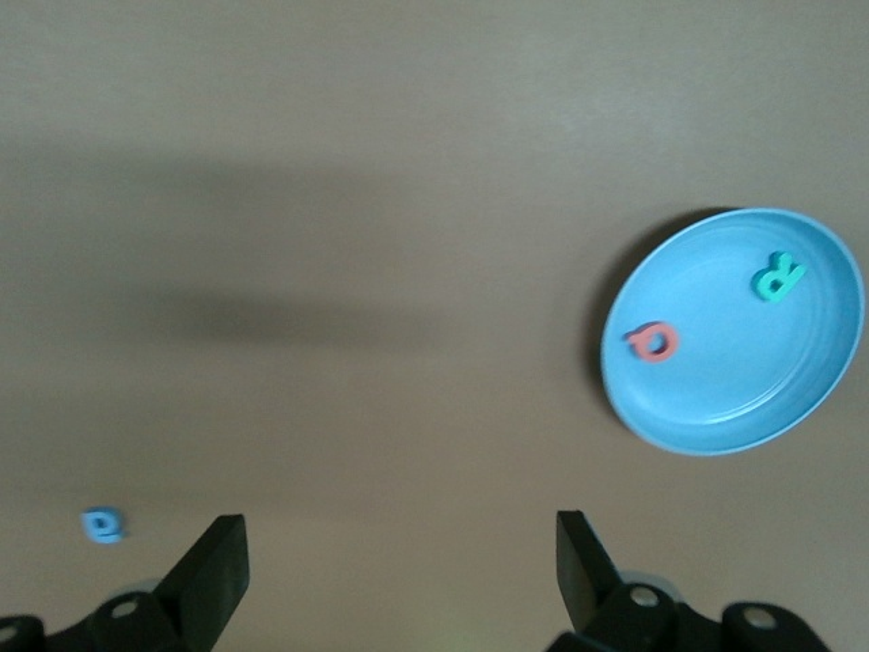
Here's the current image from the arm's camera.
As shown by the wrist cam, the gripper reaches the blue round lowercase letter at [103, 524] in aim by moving down.
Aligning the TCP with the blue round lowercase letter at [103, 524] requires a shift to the left.
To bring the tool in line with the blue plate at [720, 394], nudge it right.
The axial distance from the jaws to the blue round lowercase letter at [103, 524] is twenty-seven centimetres.
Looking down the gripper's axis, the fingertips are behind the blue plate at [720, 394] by twenty-six centimetres.
